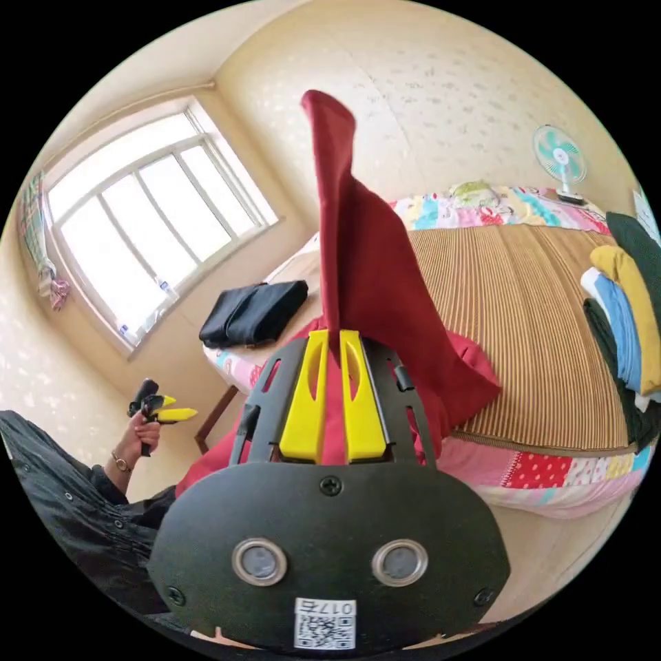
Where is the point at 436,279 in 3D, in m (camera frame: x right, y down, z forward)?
(0.357, -0.191, 0.571)

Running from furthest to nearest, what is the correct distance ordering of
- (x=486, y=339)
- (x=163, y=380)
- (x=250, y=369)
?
(x=163, y=380) → (x=250, y=369) → (x=486, y=339)

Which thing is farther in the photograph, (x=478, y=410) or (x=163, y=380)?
(x=163, y=380)

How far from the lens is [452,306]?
0.465 meters

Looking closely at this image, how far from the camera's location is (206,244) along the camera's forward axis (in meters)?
1.633

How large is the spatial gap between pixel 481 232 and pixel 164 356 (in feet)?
7.565

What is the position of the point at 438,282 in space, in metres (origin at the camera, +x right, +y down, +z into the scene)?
(0.355, -0.177, 0.557)

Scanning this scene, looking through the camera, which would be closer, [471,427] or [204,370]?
[471,427]

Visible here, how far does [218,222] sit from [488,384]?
8.052 ft

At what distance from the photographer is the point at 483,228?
0.653 m

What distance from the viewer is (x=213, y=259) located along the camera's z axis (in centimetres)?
165.4

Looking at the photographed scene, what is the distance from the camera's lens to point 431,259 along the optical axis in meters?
0.664

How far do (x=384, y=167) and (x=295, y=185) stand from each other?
1083 mm

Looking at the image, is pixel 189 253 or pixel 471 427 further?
pixel 189 253

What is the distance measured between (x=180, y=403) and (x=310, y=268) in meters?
1.629

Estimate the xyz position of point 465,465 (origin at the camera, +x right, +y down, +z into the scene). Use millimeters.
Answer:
(229, 215, 232)

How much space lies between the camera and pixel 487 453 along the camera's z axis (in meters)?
0.217

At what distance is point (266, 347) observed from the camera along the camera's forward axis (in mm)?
737

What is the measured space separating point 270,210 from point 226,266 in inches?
34.97

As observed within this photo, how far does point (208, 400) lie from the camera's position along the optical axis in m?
1.573

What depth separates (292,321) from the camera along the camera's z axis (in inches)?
31.08

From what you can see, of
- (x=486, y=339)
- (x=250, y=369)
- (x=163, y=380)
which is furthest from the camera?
(x=163, y=380)

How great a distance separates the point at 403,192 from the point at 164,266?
2346mm
